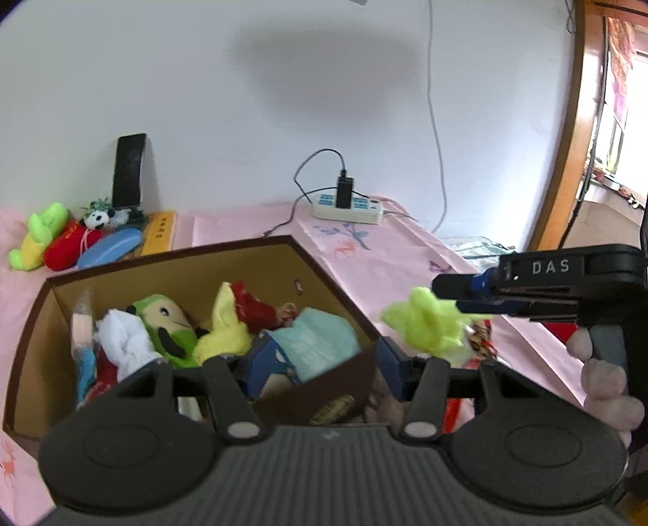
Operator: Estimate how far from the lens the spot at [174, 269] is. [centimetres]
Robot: It's 30.3cm away.
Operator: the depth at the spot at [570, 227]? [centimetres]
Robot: Around 134.6cm.
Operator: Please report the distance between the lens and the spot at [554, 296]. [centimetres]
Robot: Approximately 13.1cm.
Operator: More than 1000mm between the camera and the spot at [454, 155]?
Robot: No
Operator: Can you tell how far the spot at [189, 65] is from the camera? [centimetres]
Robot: Looks like 46.0cm.
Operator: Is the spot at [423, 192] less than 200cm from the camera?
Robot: Yes
